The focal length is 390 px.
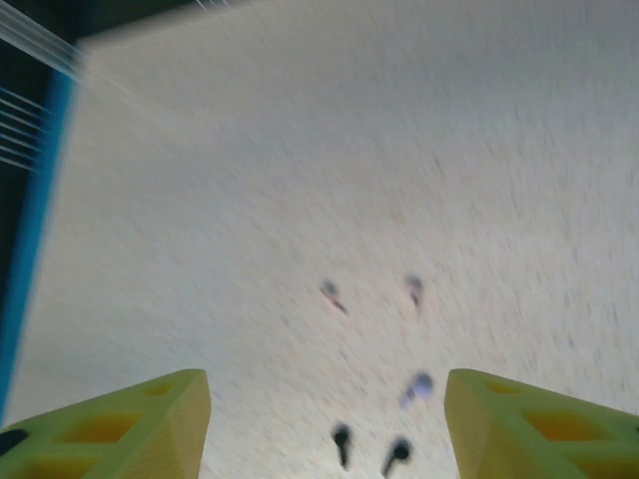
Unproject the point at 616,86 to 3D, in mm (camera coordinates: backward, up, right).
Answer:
(-319, 130, 244)

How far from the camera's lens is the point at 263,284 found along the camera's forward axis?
16.80 inches

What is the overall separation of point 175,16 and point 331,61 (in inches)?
11.84

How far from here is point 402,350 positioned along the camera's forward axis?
35.1cm

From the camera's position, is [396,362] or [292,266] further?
[292,266]

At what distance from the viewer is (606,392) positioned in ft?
0.932

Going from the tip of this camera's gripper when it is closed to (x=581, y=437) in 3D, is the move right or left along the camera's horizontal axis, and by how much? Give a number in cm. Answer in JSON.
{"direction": "right", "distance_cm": 4.4}

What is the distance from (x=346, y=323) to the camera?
1.240 feet

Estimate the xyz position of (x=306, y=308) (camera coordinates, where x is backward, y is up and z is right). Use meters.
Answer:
(-0.399, -0.067, -0.015)

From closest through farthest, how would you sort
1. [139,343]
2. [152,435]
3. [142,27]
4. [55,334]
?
[152,435], [139,343], [55,334], [142,27]

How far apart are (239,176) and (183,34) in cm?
26.5

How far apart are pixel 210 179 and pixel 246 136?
7.0 centimetres

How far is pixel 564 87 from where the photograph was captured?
33.5 centimetres

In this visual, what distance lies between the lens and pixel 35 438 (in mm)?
62

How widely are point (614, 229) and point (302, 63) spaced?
36.1 centimetres

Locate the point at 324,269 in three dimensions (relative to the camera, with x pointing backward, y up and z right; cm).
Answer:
(-39.9, -2.7, 0.4)

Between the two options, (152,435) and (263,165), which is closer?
(152,435)

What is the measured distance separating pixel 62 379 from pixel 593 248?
2.114 ft

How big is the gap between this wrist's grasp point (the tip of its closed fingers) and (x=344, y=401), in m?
0.295

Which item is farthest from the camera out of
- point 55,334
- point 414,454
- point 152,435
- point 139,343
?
point 55,334

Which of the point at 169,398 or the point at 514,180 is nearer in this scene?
the point at 169,398

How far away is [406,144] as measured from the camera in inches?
15.23

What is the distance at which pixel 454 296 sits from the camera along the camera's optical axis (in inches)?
13.44

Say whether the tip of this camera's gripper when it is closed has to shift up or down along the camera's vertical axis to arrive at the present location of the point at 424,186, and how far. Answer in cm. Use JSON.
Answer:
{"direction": "up", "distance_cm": 8.9}

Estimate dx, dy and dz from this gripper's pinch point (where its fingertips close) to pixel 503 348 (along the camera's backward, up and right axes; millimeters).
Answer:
(-225, -52, 148)

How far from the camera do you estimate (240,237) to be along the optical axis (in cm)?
45.2

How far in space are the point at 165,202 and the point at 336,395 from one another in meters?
0.331
